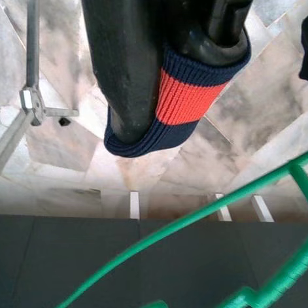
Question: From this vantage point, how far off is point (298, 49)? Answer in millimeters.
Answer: Roughly 786 mm.

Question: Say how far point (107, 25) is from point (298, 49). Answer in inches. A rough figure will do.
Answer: About 34 in apart.

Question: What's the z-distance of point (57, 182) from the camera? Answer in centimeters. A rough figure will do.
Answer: I'd say 104 cm.

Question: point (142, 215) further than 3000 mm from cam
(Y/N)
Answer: N

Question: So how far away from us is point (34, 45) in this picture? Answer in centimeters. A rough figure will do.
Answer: About 51 cm.

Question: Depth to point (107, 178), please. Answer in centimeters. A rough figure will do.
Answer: Roughly 105 cm.

